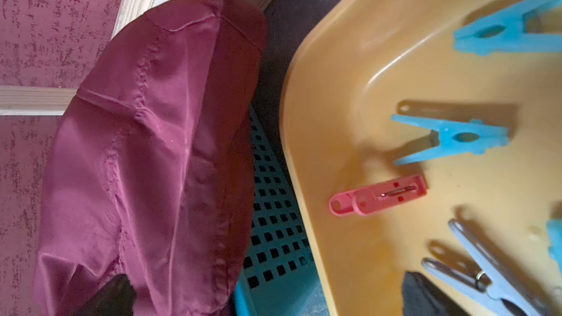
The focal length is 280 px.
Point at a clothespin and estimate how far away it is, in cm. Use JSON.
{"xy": [497, 32], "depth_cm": 13.6}
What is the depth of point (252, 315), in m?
0.140
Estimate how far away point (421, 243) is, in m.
0.169
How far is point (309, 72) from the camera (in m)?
0.167
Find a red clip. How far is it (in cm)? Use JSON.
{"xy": [364, 201], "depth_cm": 14.4}
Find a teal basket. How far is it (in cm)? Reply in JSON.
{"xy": [278, 280], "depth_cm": 17.8}
